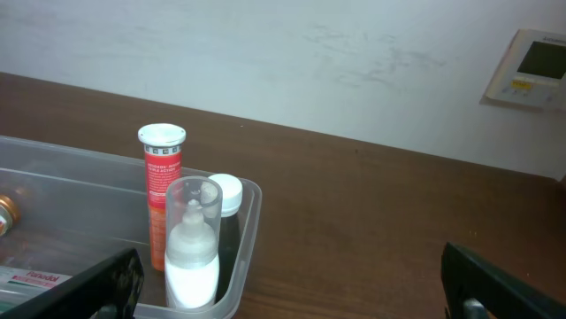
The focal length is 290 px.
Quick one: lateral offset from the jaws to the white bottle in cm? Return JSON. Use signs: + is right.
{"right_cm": -4.9}
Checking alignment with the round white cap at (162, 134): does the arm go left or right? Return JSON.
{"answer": "left"}
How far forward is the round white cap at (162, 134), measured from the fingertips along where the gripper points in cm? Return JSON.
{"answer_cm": 13.3}
